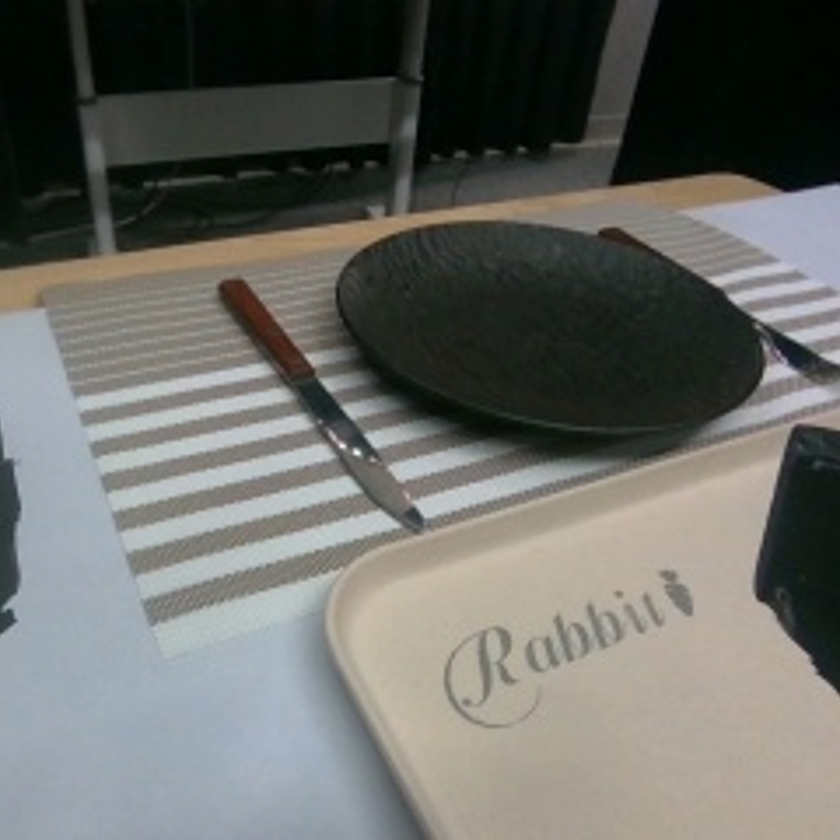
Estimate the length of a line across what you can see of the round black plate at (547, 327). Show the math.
True size ≈ 20.3 cm
Edge pixels: (337, 285), (759, 370)
Size in pixels = sqrt((759 - 337)^2 + (370 - 285)^2) = 430 px
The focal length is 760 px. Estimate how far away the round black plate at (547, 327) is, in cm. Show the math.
Depth = focal length * true size / size in pixels = 760 * 20.3 / 430 = 35.9 cm
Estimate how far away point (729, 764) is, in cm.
21.3
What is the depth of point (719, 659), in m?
0.24
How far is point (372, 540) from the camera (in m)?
0.28
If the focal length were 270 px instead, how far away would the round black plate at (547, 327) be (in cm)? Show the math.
Depth = focal length * true size / size in pixels = 270 * 20.3 / 430 = 12.7 cm
